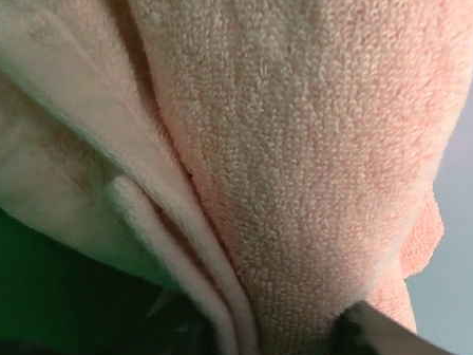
Operator: Tell the distance of the fingers tips to the towel at <230, 133>. Answer in millimeters. Just the number.
Robot: 74
